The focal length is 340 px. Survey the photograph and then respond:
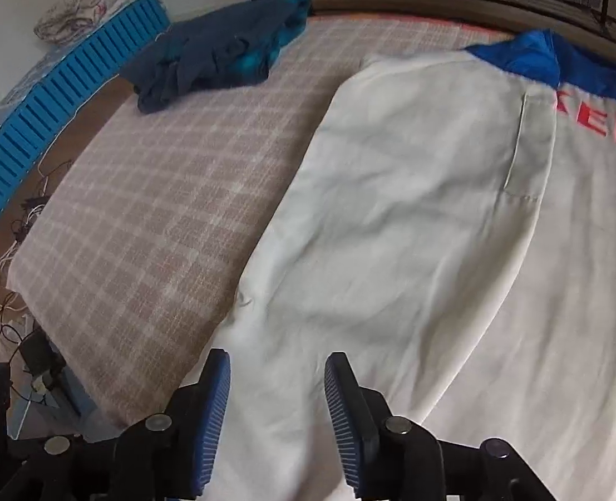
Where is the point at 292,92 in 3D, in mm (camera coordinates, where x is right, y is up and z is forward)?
(-15, 194, 391)

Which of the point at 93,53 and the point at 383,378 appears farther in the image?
the point at 93,53

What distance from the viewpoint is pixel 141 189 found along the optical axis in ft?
1.265

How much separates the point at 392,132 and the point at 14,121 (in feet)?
5.809

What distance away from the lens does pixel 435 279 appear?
22.5cm

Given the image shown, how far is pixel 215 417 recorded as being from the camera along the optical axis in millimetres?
86

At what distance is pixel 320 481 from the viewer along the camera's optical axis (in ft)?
0.568

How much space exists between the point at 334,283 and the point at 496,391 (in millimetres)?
131

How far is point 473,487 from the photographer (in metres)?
0.064

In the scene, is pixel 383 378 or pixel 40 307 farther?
pixel 40 307

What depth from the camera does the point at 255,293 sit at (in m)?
0.237

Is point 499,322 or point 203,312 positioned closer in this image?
point 499,322

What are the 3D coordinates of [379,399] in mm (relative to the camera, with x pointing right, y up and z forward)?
(21, -42, 90)

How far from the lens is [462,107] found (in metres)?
0.292

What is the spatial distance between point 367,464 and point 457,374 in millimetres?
148

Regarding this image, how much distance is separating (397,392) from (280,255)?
0.129 m

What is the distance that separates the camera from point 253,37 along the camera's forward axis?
1.259 feet

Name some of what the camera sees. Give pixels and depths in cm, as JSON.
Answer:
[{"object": "blue slatted crate", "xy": [48, 117], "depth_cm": 128.3}, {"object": "white jacket", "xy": [465, 273], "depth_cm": 22.0}, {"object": "plaid-covered bed", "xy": [170, 206], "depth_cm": 34.7}]
